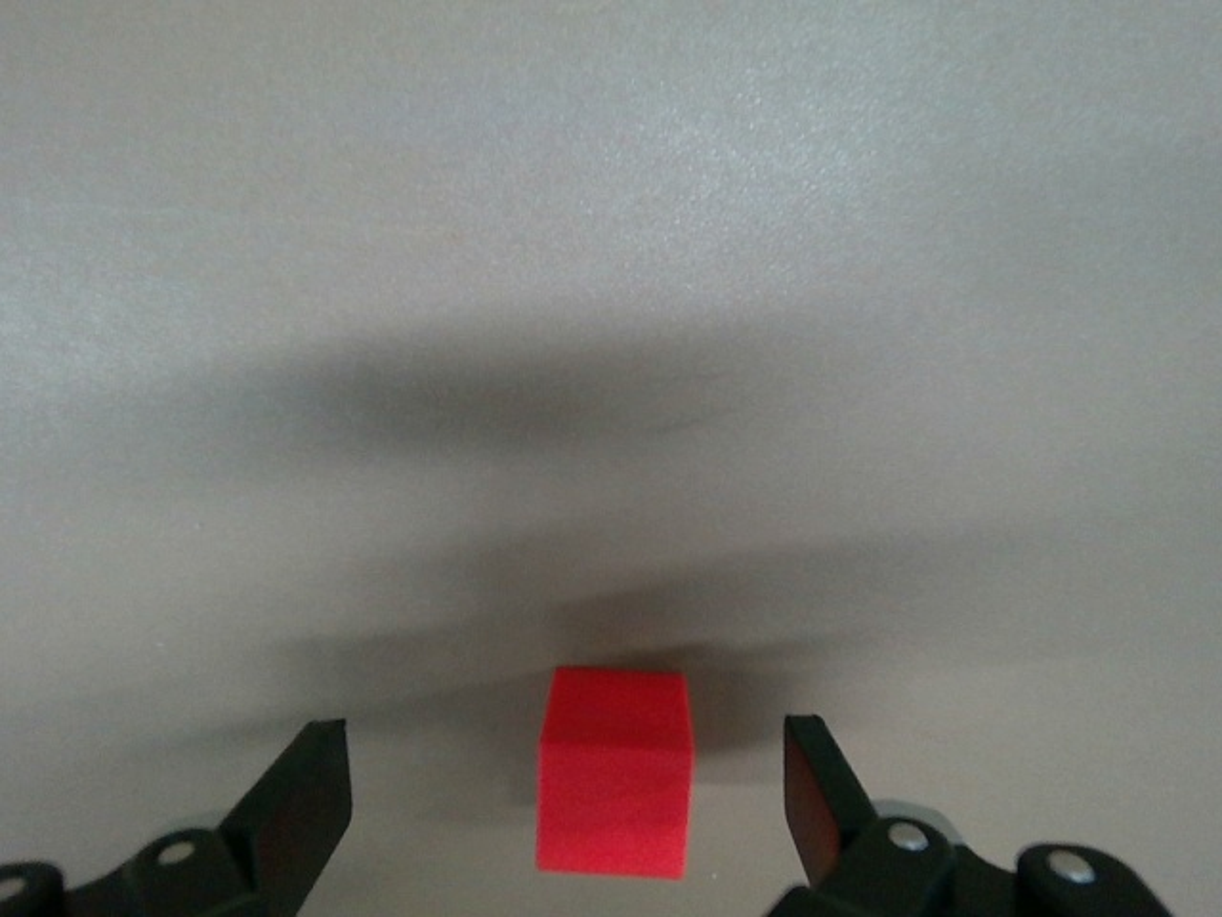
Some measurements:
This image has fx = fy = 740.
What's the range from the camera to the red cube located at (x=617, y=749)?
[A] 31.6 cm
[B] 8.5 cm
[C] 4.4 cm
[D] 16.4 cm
D
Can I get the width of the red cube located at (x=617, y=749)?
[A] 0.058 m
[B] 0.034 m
B
